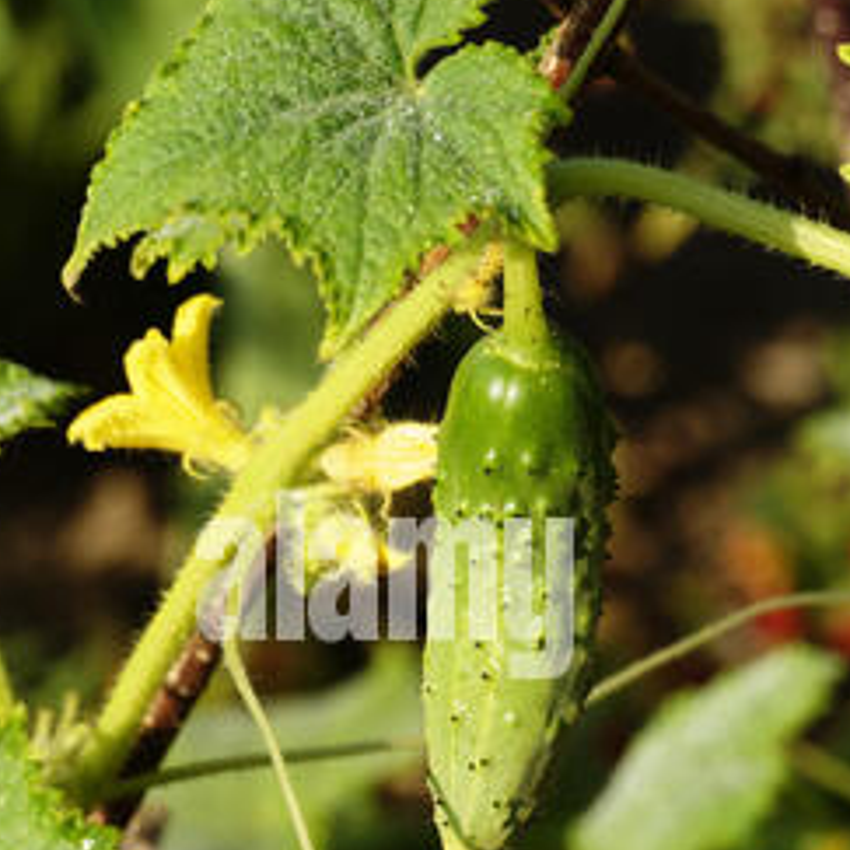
What's the distance to the young green cucumber located at x=505, y=589 from the camera position?
a: 44 cm
b: 21 cm
c: 94 cm
d: 201 cm

a

